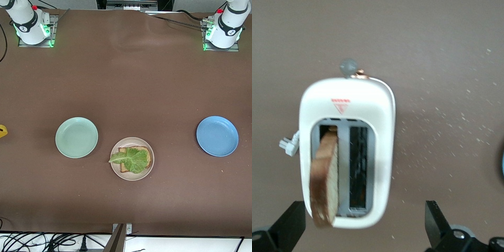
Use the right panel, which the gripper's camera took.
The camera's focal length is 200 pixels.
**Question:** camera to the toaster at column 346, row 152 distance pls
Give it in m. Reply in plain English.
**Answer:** The depth of the toaster at column 346, row 152 is 0.279 m.

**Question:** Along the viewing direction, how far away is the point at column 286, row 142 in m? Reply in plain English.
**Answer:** Along the camera's viewing axis, the point at column 286, row 142 is 0.435 m out.

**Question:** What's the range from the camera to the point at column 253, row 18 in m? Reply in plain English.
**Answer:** The depth at the point at column 253, row 18 is 0.398 m.

